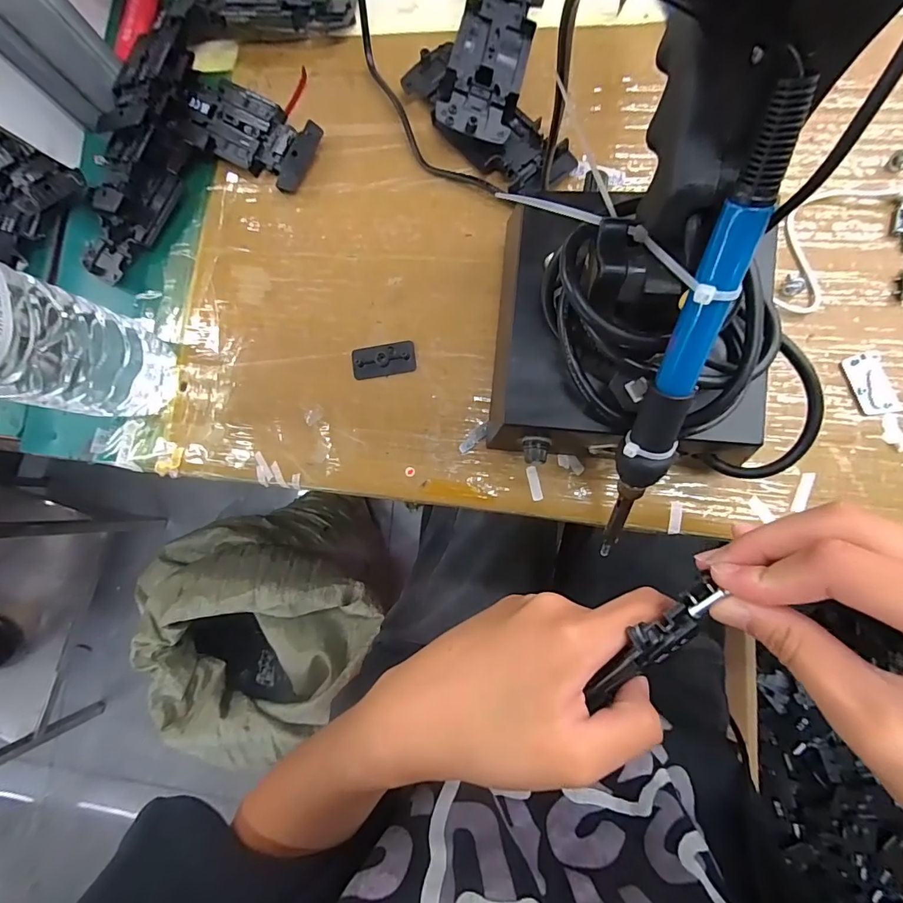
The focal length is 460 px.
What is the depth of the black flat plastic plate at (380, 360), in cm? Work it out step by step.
Edges: (352, 366), (416, 356)
Actual span ~ 4.1 cm
Apparent span = sqrt((416 - 352)**2 + (366 - 356)**2) = 65 px
Depth = focal length * actual span / apparent span = 460 * 4.1 / 65 = 29.0 cm
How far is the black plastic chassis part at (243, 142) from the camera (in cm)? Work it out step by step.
Edges: (184, 99), (313, 163)
Actual span ~ 10.1 cm
Apparent span = sqrt((313 - 184)**2 + (163 - 99)**2) = 144 px
Depth = focal length * actual span / apparent span = 460 * 10.1 / 144 = 32.3 cm
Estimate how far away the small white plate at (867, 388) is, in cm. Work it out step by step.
Edges: (856, 354), (883, 415)
Actual span ~ 3.6 cm
Apparent span = sqrt((883 - 856)**2 + (415 - 354)**2) = 67 px
Depth = focal length * actual span / apparent span = 460 * 3.6 / 67 = 24.7 cm
